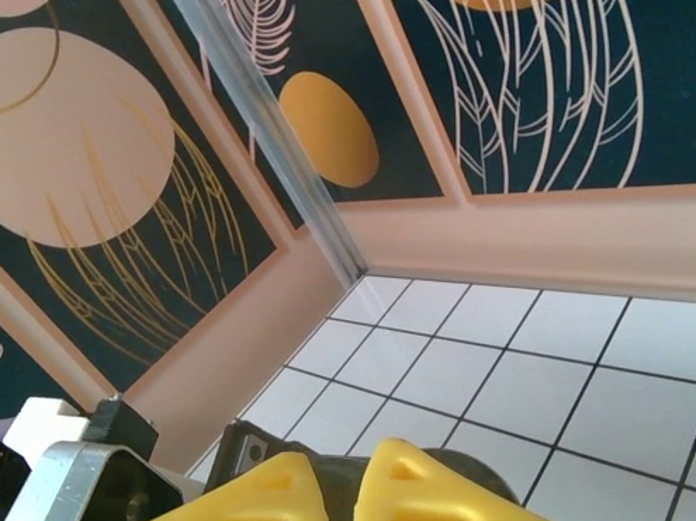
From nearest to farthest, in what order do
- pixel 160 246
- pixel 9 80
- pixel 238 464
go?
pixel 238 464 → pixel 9 80 → pixel 160 246

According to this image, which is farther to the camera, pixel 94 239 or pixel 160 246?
pixel 160 246

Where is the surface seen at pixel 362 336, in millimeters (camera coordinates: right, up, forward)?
(19, -104, 759)

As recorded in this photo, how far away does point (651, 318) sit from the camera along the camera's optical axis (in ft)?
1.829

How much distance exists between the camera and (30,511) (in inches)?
5.23

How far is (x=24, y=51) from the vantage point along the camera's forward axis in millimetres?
618

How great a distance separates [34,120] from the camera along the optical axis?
62.8 cm

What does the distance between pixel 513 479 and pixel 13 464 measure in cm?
41.6

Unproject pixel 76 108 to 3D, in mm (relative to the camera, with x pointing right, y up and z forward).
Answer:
(-326, 182, 658)

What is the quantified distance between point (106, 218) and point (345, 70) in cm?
34.8

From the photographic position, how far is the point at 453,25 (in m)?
0.558

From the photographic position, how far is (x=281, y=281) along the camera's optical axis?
863mm

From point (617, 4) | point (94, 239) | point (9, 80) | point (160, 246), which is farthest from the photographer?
point (160, 246)

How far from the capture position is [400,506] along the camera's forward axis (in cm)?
7.0

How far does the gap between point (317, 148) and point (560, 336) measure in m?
0.430

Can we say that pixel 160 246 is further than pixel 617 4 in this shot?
Yes

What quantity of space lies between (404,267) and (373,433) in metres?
0.322

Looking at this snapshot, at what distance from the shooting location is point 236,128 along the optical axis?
2.630 ft

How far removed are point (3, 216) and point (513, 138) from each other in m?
0.571

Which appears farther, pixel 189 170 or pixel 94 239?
pixel 189 170

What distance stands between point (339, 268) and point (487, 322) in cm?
32.8

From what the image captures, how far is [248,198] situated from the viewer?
819 millimetres

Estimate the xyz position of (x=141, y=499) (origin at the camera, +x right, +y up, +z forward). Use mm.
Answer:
(-57, -66, 149)
